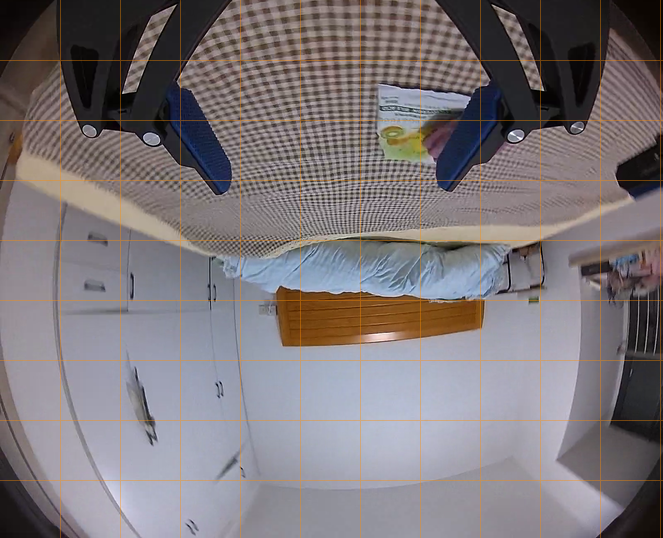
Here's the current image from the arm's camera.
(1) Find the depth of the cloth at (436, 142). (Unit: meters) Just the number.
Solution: 0.286
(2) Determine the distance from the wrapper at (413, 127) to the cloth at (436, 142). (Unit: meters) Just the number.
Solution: 0.041
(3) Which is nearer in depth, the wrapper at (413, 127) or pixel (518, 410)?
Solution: wrapper at (413, 127)
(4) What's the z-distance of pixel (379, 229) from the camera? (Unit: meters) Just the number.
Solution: 0.853
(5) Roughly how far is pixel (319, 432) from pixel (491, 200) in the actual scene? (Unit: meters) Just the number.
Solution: 2.342
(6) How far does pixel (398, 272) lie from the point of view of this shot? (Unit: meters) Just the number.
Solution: 1.005
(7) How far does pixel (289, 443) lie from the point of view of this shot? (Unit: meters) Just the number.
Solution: 2.026
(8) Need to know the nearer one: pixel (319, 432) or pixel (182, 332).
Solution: pixel (182, 332)
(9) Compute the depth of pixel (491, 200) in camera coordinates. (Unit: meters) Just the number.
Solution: 0.583
